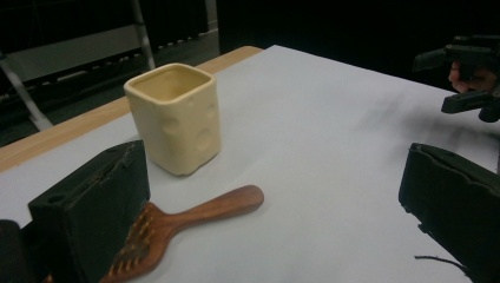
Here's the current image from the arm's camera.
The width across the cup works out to 10.1 centimeters.
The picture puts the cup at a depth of 26.9 centimeters.
